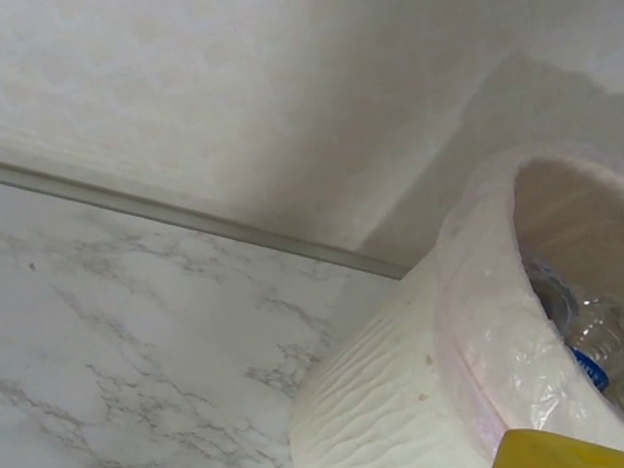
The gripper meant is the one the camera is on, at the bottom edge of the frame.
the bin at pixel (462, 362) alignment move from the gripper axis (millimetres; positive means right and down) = [126, 113]
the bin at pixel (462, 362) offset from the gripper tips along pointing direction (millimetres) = 177
